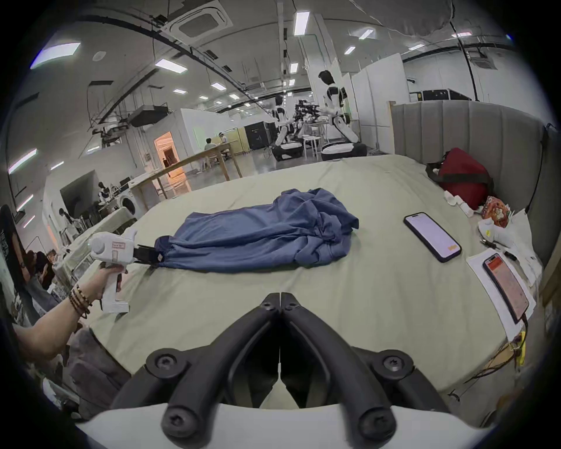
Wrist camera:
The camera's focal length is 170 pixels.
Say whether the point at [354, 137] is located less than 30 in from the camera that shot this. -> No
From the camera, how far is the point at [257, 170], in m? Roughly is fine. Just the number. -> 3.55
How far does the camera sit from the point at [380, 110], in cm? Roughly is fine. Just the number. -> 213
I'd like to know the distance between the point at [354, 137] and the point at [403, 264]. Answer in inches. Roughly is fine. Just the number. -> 98
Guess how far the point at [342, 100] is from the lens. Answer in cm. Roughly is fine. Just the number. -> 182
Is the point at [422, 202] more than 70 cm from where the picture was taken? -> No
